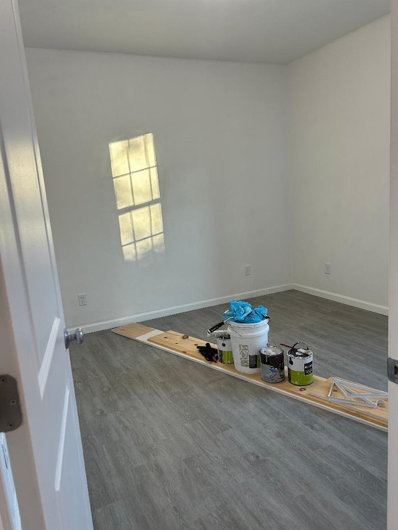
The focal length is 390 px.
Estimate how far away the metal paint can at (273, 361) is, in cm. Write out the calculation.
Edges: (269, 343), (271, 383)
Real size ≈ 27.6 cm
Size in the image = √((271 - 269)² + (383 - 343)²) = 40 px
Distance = focal length × real size / size in the image = 390 × 27.6 / 40 = 269.1 cm
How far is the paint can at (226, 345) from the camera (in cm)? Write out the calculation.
Edges: (222, 331), (226, 364)
Real size ≈ 25.8 cm
Size in the image = √((226 - 222)² + (364 - 331)²) = 33 px
Distance = focal length × real size / size in the image = 390 × 25.8 / 33 = 304.9 cm
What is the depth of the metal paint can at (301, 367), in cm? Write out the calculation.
Edges: (300, 342), (300, 386)
Real size ≈ 29.8 cm
Size in the image = 386 - 342 = 44 px
Distance = focal length × real size / size in the image = 390 × 29.8 / 44 = 264.1 cm
